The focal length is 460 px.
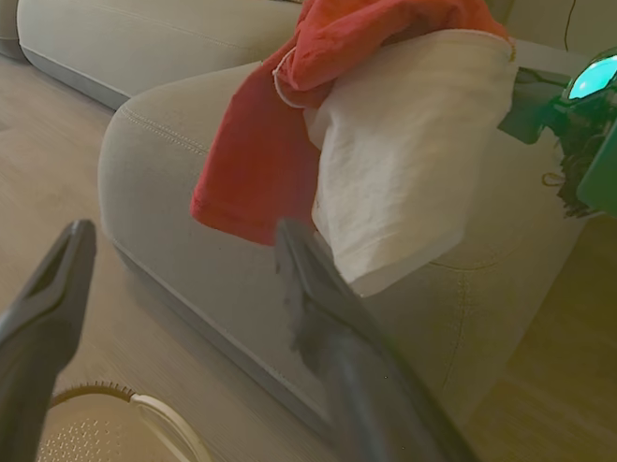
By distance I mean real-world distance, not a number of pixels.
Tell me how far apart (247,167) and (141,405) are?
29.6cm

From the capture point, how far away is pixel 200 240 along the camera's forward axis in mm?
561

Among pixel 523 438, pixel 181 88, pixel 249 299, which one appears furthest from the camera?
pixel 523 438

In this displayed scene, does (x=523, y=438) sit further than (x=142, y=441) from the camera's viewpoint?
Yes

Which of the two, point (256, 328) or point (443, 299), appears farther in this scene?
point (256, 328)

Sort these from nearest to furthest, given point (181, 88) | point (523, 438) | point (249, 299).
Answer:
1. point (249, 299)
2. point (181, 88)
3. point (523, 438)

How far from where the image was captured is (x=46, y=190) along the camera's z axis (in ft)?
3.193

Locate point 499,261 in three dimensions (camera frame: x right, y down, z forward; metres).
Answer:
(0.169, 0.026, 0.474)

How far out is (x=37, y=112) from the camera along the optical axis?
128.4cm

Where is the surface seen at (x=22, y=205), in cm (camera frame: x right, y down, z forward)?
(-62.1, -4.9, 90.9)

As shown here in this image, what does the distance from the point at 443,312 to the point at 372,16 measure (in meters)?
0.301

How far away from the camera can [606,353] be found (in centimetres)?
92.6

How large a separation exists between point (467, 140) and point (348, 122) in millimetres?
53

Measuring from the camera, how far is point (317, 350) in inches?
3.53

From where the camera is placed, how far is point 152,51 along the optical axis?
109.8cm

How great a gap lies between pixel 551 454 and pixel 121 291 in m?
0.673

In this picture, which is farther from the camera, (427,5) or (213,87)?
(213,87)

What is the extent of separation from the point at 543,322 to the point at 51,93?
4.958 ft

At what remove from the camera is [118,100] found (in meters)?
1.256

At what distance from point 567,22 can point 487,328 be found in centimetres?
156.5

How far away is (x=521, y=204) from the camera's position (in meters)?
0.524

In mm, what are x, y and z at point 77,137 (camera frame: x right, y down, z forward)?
(-655, -264, 1205)

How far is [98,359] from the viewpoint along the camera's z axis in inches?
25.98
